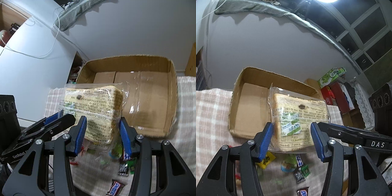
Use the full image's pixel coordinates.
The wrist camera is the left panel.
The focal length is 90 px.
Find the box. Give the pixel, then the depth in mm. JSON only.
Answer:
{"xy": [154, 96], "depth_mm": 199}

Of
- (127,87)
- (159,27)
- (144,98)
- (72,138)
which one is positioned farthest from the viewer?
(159,27)

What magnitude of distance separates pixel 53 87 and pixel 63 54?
0.866 feet

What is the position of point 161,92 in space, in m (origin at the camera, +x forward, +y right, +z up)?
(0.190, 0.157, 0.013)

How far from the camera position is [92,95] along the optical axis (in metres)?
0.122

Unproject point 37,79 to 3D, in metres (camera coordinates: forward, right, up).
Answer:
(0.456, -0.356, 0.105)

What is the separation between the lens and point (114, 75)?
0.278m

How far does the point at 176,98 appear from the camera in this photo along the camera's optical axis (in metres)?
0.122

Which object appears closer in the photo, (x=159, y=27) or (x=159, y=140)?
(x=159, y=140)

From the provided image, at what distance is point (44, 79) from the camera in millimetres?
501

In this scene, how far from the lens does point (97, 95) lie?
11.7 centimetres

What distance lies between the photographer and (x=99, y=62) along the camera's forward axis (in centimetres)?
26.6

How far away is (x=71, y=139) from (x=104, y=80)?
243 millimetres

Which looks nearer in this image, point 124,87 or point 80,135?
point 80,135

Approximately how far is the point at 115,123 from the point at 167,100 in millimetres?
163

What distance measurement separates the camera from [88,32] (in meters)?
0.516

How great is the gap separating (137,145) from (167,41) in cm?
71.1

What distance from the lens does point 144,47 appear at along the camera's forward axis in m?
0.557
